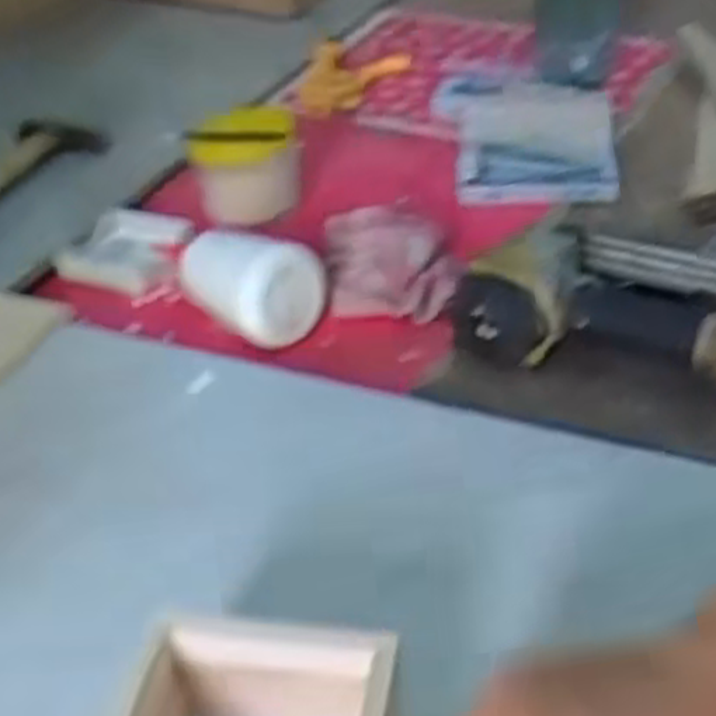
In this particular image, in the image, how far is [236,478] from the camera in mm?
572

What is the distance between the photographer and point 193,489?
1.864 feet

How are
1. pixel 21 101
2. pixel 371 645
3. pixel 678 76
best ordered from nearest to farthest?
pixel 371 645 → pixel 678 76 → pixel 21 101

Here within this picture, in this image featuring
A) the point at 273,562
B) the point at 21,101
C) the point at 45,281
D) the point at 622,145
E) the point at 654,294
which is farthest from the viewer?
the point at 21,101

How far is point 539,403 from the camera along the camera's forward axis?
0.628 m

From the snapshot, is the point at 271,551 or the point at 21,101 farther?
the point at 21,101

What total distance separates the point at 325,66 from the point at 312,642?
77.4 centimetres

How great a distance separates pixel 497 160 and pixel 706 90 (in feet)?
0.890

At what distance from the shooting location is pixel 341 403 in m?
0.609

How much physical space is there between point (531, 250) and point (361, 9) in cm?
60.0

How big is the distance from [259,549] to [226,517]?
0.037 meters

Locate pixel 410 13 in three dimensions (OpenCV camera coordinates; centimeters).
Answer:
(6.2, -36.5, 120.2)

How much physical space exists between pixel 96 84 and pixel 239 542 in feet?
2.416

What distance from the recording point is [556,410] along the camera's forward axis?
62.3cm

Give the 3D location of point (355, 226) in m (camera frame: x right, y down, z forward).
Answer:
(0.001, -0.090, 0.770)

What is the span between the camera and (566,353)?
63.5 centimetres

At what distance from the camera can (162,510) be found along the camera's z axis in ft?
1.826

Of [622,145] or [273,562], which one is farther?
[622,145]

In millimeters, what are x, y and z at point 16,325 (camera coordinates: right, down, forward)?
(-220, -17, 709)

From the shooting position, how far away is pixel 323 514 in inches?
21.39

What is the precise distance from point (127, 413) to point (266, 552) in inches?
5.59

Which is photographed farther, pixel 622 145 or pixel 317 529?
pixel 622 145

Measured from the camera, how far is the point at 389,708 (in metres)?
0.374
